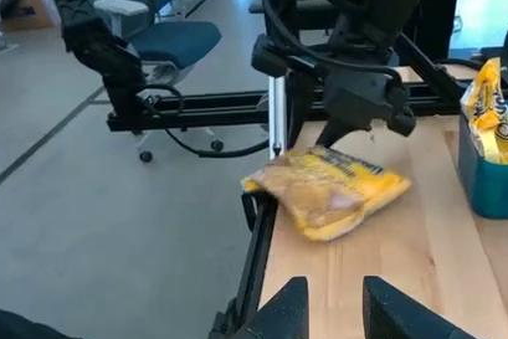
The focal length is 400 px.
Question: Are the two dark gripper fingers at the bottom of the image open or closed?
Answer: Open

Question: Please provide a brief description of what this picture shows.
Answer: A black robotic arm is at a yellow packet near the edge of a wooden table, with a teal bin to the right and office chairs in the background.

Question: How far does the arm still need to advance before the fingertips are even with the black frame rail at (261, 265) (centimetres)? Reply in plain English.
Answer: Approximately 23.7 cm.

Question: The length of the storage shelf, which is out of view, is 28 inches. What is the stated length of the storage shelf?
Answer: 28 inches

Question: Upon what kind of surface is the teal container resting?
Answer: A light wooden tabletop

